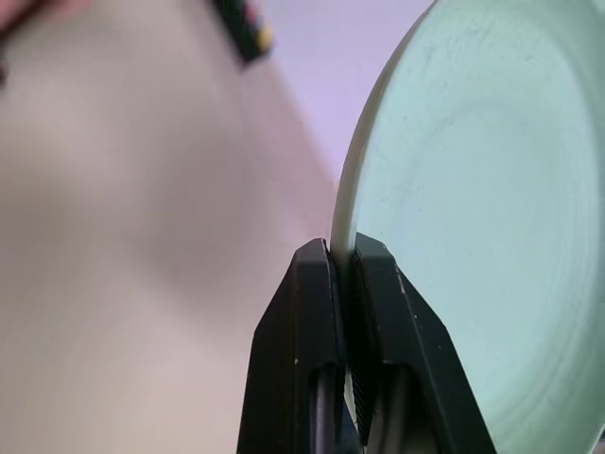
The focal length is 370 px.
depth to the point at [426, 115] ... 12cm
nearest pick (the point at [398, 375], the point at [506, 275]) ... the point at [398, 375]
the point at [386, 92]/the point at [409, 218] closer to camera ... the point at [386, 92]
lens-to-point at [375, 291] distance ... 7cm
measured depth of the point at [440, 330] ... 7cm
